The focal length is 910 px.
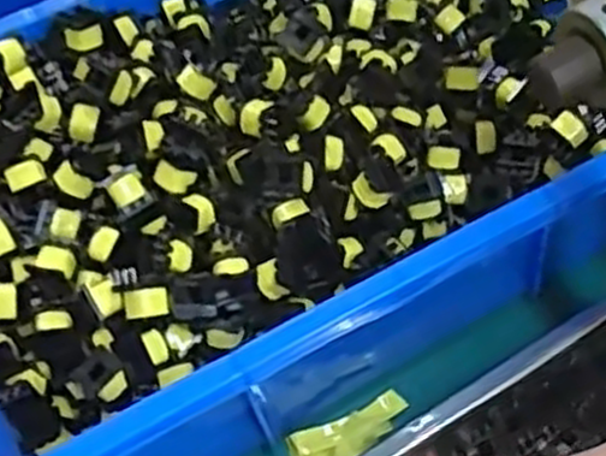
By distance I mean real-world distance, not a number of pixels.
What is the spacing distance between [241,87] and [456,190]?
10.9cm

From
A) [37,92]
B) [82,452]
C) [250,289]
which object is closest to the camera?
[82,452]

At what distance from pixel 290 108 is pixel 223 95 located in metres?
0.036

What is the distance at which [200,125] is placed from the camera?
408mm

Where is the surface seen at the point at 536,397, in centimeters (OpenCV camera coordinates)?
(10.9, 7.9, 41.1)

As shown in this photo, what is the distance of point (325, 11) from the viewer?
0.468m

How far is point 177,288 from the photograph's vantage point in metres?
0.384

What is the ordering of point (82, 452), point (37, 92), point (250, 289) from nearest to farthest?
point (82, 452), point (250, 289), point (37, 92)

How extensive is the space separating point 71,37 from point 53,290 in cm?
13.0

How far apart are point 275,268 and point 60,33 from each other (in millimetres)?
174

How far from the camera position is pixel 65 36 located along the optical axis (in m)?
0.461

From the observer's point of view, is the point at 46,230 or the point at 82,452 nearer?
the point at 82,452

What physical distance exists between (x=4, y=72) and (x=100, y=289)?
136mm

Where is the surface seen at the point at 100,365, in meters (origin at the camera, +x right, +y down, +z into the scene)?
(-0.082, 0.057, 0.387)

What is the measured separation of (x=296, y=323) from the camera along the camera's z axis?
364mm

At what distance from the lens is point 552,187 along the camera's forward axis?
38.3 cm

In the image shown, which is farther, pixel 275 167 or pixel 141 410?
pixel 275 167

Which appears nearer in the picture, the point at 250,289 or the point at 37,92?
the point at 250,289

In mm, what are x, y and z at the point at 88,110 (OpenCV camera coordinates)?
(-95, -52, 432)

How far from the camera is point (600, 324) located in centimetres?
42.6

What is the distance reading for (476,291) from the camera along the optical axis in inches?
17.44

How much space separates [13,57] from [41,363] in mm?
155

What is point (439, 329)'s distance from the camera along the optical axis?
1.469 feet
